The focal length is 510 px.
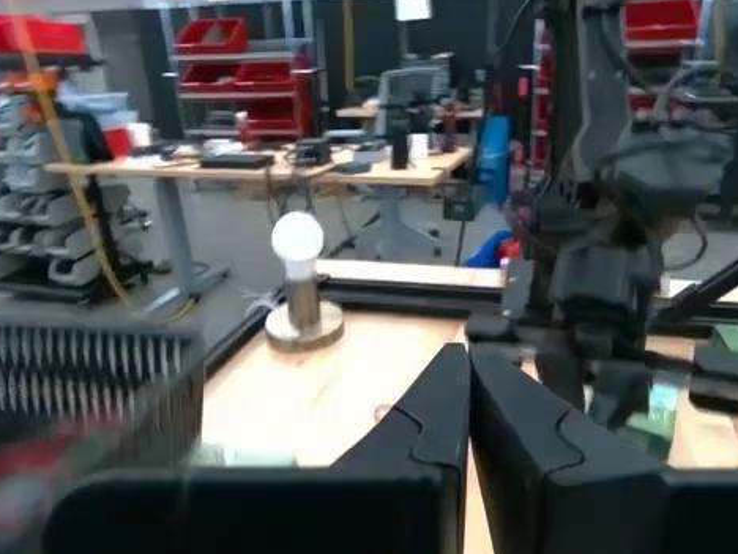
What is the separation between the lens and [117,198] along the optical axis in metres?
2.90

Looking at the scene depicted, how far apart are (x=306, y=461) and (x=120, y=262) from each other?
9.222 ft

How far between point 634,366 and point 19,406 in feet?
1.12

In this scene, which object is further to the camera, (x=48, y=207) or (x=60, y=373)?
(x=48, y=207)

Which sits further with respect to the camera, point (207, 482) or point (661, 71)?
point (661, 71)

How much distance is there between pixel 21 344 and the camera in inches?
10.34

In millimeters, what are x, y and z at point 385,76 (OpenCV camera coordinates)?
(90, -1023, 2621)

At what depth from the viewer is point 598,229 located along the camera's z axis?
1.126 ft

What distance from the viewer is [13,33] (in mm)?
2395

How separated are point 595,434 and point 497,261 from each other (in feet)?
7.17

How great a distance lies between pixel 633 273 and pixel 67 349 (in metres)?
0.31

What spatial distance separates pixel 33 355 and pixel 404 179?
158.7 cm

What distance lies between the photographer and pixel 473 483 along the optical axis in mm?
404

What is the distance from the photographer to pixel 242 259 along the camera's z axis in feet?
10.67

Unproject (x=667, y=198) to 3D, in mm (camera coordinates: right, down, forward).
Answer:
(183, -48, 295)

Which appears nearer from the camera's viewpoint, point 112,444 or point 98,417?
point 112,444

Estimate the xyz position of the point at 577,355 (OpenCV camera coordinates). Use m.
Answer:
(0.137, 0.052, 0.322)

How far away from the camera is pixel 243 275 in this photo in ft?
9.96

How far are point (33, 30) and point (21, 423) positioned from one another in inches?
105.31

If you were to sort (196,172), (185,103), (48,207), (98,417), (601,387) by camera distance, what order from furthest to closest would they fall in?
1. (185,103)
2. (48,207)
3. (196,172)
4. (601,387)
5. (98,417)

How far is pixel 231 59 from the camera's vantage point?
14.944 ft

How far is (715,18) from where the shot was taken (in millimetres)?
3289

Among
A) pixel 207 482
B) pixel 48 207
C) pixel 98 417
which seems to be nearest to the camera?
pixel 207 482
